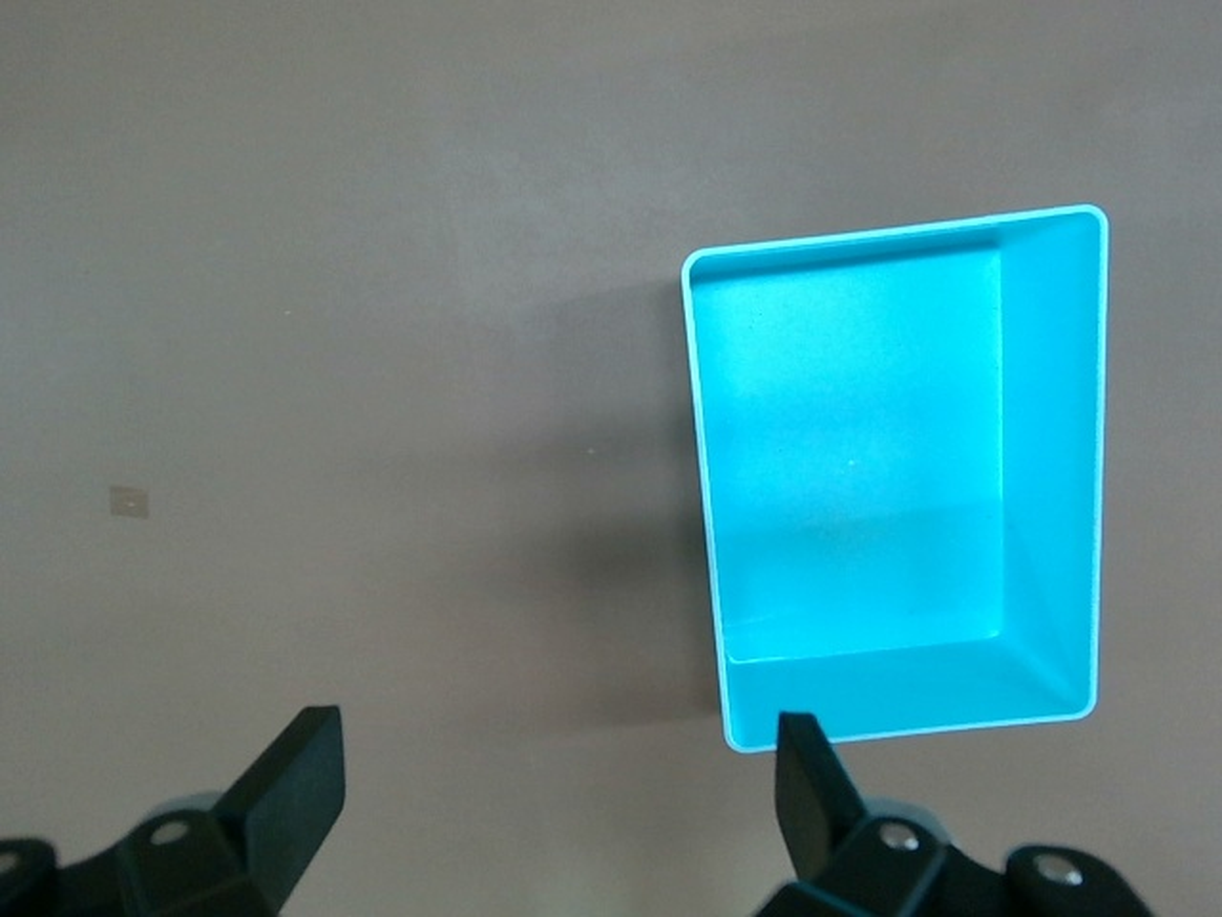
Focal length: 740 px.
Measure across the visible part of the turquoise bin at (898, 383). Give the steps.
Physical size ≈ 25.1 cm
Edges: (704, 498), (1101, 460)
Apparent size = sqrt((1101 - 704)^2 + (498 - 460)^2) = 399 px
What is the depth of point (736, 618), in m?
0.567
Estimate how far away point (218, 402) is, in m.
0.539
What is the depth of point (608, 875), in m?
0.620
